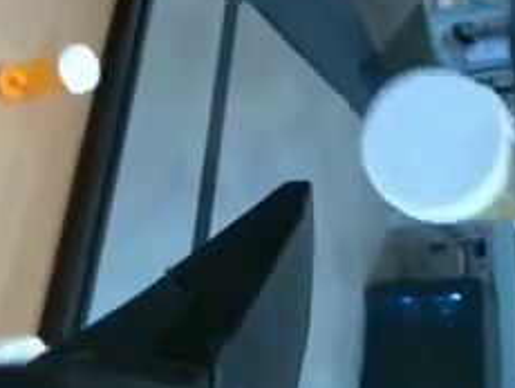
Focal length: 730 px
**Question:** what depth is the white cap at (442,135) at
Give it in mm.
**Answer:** 135mm

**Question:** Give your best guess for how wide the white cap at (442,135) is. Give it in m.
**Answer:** 0.029m

